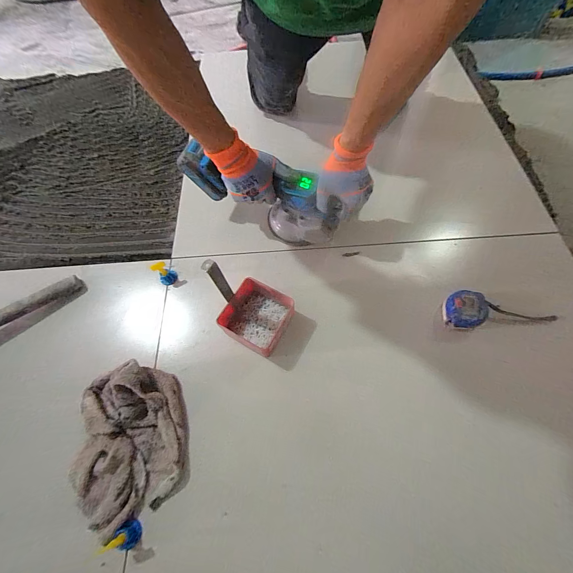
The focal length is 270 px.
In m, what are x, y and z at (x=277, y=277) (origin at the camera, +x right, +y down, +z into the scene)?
(-0.017, -0.018, 0.555)

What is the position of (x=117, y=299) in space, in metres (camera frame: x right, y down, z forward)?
(-0.347, 0.026, 0.562)

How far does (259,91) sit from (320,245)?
1.396ft

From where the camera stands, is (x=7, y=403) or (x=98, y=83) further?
(x=98, y=83)

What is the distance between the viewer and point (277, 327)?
48.0cm

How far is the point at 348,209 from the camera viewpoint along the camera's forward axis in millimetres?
459

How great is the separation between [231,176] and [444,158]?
0.636 metres

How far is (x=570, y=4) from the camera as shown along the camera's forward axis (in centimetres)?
96.0

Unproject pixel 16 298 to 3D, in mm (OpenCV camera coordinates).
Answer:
(-500, 23, 508)

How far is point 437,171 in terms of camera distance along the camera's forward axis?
2.542 ft

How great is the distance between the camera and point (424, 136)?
2.603 ft

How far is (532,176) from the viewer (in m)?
0.610

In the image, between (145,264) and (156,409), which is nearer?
(156,409)

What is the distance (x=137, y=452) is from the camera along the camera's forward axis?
40.2cm

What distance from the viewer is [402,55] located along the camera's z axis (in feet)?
0.914

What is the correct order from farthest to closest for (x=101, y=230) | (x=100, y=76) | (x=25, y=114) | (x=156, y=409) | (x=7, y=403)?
1. (x=100, y=76)
2. (x=25, y=114)
3. (x=101, y=230)
4. (x=7, y=403)
5. (x=156, y=409)

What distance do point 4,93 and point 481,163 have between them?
4.634ft

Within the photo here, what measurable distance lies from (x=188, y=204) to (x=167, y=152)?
21.0cm

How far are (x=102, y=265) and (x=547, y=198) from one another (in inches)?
37.45

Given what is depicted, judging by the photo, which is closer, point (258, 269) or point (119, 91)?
point (258, 269)

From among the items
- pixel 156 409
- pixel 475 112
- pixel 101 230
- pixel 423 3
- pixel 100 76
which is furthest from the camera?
pixel 100 76

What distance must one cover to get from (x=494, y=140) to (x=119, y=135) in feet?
3.225

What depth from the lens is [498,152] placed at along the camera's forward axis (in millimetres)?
671
